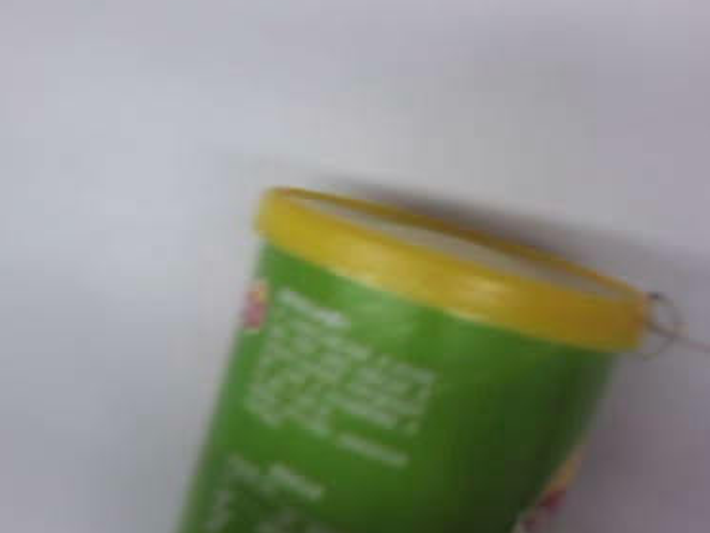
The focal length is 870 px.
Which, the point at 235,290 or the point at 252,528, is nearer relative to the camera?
the point at 252,528

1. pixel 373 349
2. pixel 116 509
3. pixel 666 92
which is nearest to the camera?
pixel 373 349

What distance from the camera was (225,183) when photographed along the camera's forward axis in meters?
0.207

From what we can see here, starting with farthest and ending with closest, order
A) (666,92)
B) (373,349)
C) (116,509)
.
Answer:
(116,509)
(666,92)
(373,349)

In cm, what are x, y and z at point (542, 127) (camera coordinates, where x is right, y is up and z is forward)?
(4.0, 3.0, 19.2)

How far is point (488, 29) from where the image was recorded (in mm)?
193

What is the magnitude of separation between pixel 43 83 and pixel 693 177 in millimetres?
154

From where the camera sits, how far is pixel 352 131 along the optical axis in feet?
0.657

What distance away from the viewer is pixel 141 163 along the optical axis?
21.1cm

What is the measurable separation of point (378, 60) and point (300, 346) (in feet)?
0.278

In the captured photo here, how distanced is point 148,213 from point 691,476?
13.4 cm

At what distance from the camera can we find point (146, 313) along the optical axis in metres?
0.212

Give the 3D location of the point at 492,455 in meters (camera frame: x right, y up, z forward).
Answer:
(0.020, -0.028, 0.135)

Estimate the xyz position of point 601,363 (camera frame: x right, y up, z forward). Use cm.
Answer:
(3.8, -1.5, 14.2)

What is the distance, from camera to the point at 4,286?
22.0 cm

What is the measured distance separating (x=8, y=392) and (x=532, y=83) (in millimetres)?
150

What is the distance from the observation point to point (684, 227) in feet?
0.615

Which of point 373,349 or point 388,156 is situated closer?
point 373,349

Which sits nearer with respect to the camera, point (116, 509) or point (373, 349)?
point (373, 349)

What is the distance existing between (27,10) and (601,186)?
14.6 centimetres

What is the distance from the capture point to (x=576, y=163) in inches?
7.51

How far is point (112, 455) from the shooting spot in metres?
0.216
